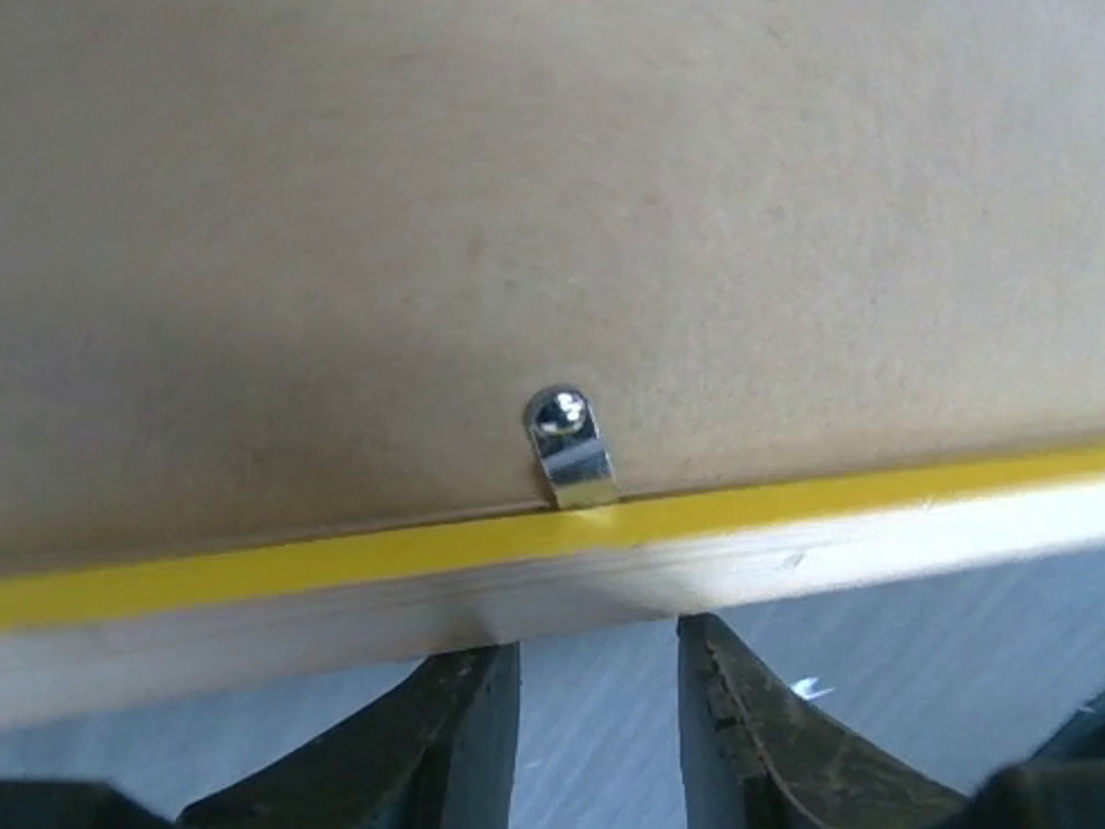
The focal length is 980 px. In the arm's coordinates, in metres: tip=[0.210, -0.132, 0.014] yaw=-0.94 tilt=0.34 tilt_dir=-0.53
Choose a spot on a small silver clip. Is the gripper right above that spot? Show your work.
Small silver clip: at (559, 421)
Going straight down, the gripper lands at: (593, 617)
Gap right in the image: about -0.003 m
Gap up in the image: about 0.035 m
Image right, in the arm's axes = (cos(yaw), sin(yaw)) = (cos(-0.94), sin(-0.94)) = (0.590, -0.808)
Image up, in the arm's axes = (-sin(yaw), cos(yaw)) = (0.808, 0.590)
Move = gap right * image right + gap up * image up = -0.003 * (0.590, -0.808) + 0.035 * (0.808, 0.590) = (0.027, 0.023) m
Goal = tip + move = (0.210, -0.132) + (0.027, 0.023) = (0.237, -0.109) m
Length of the move = sqrt(0.027^2 + 0.023^2) = 0.035 m
Lined up (within 0.02 m)? 0.035 >= 0.02, so no
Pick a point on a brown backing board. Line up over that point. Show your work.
Brown backing board: at (154, 236)
Going straight down, the gripper lands at: (593, 617)
Gap right in the image: about -0.044 m
Gap up in the image: about 0.068 m
Image right, in the arm's axes = (cos(yaw), sin(yaw)) = (cos(-0.94), sin(-0.94)) = (0.590, -0.808)
Image up, in the arm's axes = (-sin(yaw), cos(yaw)) = (0.808, 0.590)
Move = gap right * image right + gap up * image up = -0.044 * (0.590, -0.808) + 0.068 * (0.808, 0.590) = (0.029, 0.076) m
Goal = tip + move = (0.210, -0.132) + (0.029, 0.076) = (0.239, -0.056) m
Length of the move = sqrt(0.029^2 + 0.076^2) = 0.081 m
Already lined up (within 0.02 m)? 0.081 >= 0.02, so no
